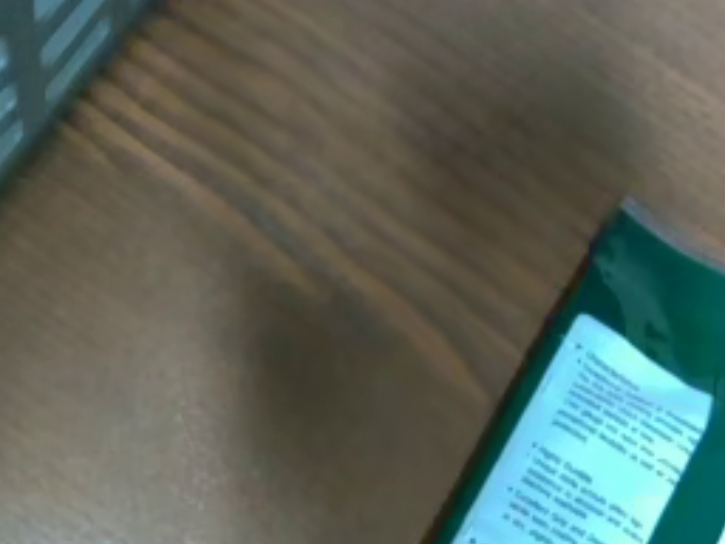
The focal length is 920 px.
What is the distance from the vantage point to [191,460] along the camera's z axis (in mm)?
265

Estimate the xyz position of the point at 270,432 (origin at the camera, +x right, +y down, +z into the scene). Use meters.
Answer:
(-0.027, 0.048, 0.271)

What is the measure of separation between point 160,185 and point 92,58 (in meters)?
0.051

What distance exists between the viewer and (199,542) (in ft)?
0.849

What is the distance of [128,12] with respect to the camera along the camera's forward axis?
9.87 inches

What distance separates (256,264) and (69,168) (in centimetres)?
6.4

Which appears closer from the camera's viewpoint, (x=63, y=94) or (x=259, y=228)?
(x=63, y=94)

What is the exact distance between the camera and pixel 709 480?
0.276 meters

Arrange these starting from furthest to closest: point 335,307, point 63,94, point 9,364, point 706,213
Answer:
point 706,213
point 335,307
point 9,364
point 63,94

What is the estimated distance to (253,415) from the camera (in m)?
0.272

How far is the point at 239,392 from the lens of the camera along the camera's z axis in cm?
27.3

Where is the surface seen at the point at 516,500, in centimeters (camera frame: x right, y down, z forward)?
(4.5, 6.7, 26.4)

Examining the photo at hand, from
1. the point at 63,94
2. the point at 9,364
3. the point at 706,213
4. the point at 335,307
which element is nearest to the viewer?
the point at 63,94

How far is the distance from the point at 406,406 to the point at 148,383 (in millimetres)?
77

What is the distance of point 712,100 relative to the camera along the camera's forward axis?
329mm

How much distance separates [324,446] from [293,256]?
59 millimetres

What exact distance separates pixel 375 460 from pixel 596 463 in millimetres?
66

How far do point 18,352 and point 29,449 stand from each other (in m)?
0.028

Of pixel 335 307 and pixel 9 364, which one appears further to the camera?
pixel 335 307

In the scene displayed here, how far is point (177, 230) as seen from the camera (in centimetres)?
28.3

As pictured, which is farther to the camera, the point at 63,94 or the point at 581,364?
the point at 581,364

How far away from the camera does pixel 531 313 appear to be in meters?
0.295

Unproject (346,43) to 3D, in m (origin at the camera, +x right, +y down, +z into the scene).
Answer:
(-0.005, -0.075, 0.311)
